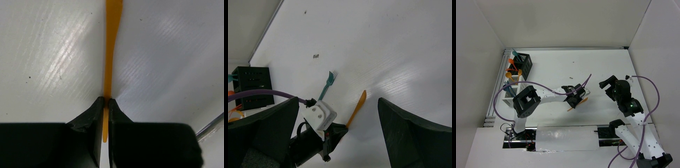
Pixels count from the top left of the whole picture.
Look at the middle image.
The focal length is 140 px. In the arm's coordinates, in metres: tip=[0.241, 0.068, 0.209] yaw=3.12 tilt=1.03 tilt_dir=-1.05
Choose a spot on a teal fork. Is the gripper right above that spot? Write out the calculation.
Teal fork: at (327, 86)
Where the gripper would land: (399, 88)
Offset right in the picture ≈ -0.216 m
Offset up in the picture ≈ -0.003 m
Picture right, in the arm's axes = (cos(yaw), sin(yaw)) = (cos(3.12), sin(3.12)) = (-1.000, 0.022)
Picture up, in the arm's axes = (-sin(yaw), cos(yaw)) = (-0.022, -1.000)
Move = offset right × picture right + offset up × picture up = -0.216 × (-1.000, 0.022) + (-0.003) × (-0.022, -1.000) = (0.216, -0.002) m
Target = tip + move = (0.241, 0.068) + (0.216, -0.002) = (0.457, 0.066) m
Distance to move = √(0.216² + (-0.002)²) = 0.216 m
Lined up (within 0.02 m)? 0.216 ≥ 0.02, so no
